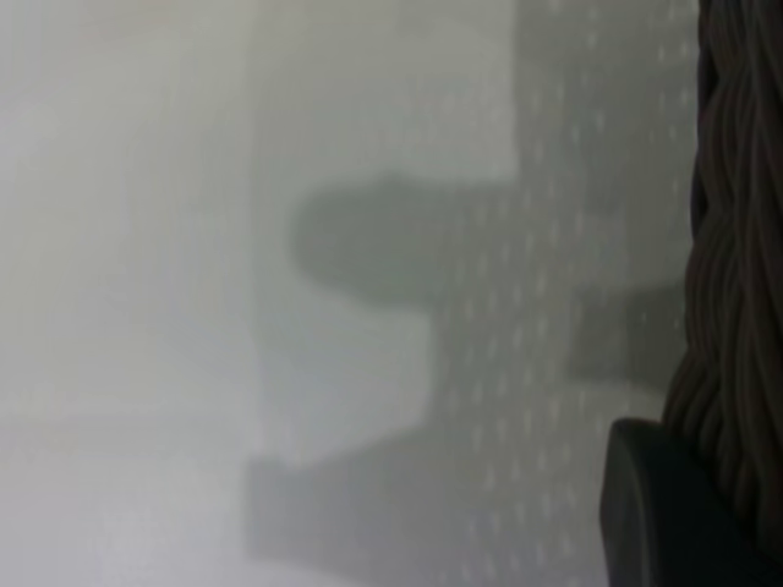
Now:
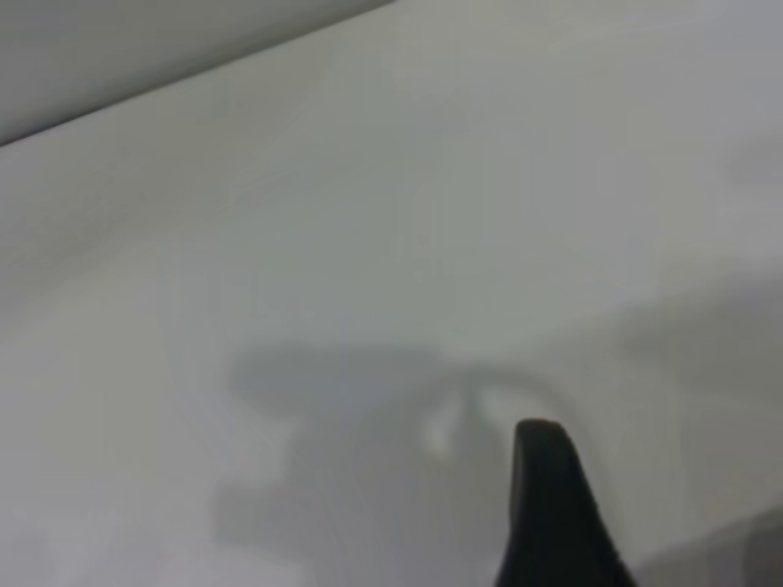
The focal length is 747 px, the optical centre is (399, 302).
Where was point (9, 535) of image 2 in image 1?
out of view
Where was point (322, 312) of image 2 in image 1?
[241, 157]
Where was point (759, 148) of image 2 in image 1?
out of view
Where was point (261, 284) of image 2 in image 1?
[131, 117]
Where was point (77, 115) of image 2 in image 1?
out of view
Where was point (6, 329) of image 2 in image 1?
out of view
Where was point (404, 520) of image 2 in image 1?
[413, 504]
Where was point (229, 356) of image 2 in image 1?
[93, 249]
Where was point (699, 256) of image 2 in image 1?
out of view
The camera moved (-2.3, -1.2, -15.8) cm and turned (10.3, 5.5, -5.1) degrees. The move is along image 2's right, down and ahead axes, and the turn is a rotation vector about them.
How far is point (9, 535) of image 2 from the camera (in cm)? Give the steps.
In image 1: out of view, so can't triangulate
Estimated depth ≈ 34.5 cm
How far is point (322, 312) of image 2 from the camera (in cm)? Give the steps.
In image 1: (241, 157)
Lens distortion: small
Without the rotation = (241, 157) rotated by (-10.3, -5.5, 5.1) degrees = (176, 275)
Parallax in x = 176 - 322 = -146 px
Pixels from centre = 176 - 399 = -223 px
Depth = (focal length × move right - pixels from centre × move ahead) / parallax = (747 × (-2.3) - (-223) × (-15.8)) / (-146) = (-1718.1 - 3523.4) / (-146) = -5241.5 / (-146) = 35.9 cm
